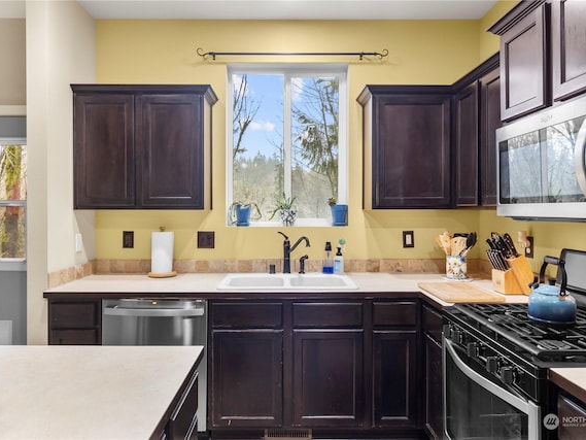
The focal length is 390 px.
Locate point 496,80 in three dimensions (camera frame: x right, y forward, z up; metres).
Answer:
(1.15, 2.20, 0.78)

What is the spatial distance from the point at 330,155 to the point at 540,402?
2.29 metres

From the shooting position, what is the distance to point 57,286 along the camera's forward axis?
8.06ft

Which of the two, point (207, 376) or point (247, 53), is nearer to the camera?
point (207, 376)

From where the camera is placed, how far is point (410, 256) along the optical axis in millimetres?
3061

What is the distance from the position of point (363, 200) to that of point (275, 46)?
1.38m

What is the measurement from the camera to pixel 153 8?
2.87 metres

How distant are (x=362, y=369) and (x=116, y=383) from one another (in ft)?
5.42

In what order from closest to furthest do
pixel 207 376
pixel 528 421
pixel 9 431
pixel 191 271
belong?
pixel 9 431, pixel 528 421, pixel 207 376, pixel 191 271

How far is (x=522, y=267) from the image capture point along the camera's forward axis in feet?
7.08

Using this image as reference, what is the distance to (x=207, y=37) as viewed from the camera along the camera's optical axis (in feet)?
9.94

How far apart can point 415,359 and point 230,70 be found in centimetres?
250

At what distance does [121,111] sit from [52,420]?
7.44 ft

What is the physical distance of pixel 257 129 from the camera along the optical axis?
10.4 feet

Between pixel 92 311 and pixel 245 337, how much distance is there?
3.12 ft

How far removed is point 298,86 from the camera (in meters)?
3.17

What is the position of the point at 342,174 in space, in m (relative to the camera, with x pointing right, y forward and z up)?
(0.40, 3.15, 0.37)

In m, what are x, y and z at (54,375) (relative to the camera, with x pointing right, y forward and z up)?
(-0.68, 1.11, -0.44)

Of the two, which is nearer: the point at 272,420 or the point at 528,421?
the point at 528,421

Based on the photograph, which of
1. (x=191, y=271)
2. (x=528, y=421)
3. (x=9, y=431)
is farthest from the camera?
(x=191, y=271)

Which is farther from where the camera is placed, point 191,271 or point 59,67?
point 191,271

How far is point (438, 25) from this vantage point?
305 centimetres

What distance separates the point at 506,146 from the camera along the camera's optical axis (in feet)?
6.41
